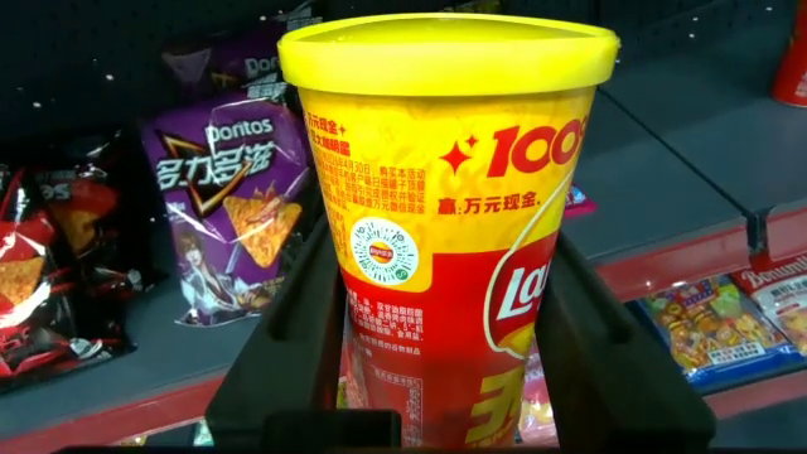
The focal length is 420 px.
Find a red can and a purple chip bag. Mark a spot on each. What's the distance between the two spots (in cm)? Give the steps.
Red can: pixel (783, 86), depth ≈ 43.1 cm
Purple chip bag: pixel (225, 145), depth ≈ 40.6 cm
Gap in the image plane ≈ 57.1 cm
Depth gap = 43.1 - 40.6 = 2.5 cm
Total distance = sqrt(gap in the image plane^2 + depth gap^2) = sqrt(57.1^2 + 2.5^2) = 57.2 cm
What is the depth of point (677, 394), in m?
0.066
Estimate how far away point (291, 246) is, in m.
0.391
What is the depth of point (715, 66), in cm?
50.0
